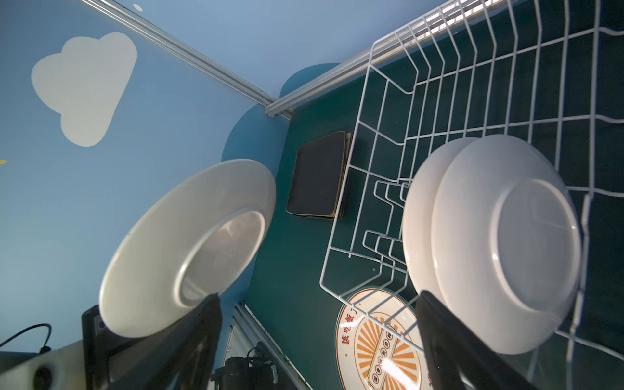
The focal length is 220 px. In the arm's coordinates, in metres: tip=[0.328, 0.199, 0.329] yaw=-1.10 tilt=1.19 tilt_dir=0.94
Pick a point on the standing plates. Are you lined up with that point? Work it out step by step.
Standing plates: at (500, 243)
Where the gripper would land if lowered straight down: (495, 302)
Error right in the image ≈ 0.047 m
Error up in the image ≈ 0.041 m
Image right, in the arm's axes = (cos(yaw), sin(yaw)) = (cos(-1.10), sin(-1.10)) = (0.454, -0.891)
Image up, in the arm's axes = (-sin(yaw), cos(yaw)) = (0.891, 0.454)
Move = error right × image right + error up × image up = 0.047 × (0.454, -0.891) + 0.041 × (0.891, 0.454) = (0.058, -0.023) m
New position = tip + move = (0.328, 0.199) + (0.058, -0.023) = (0.386, 0.176) m
Length of the move = √(0.058² + (-0.023)²) = 0.062 m
Lined up (within 0.02 m)? 0.062 ≥ 0.02, so no
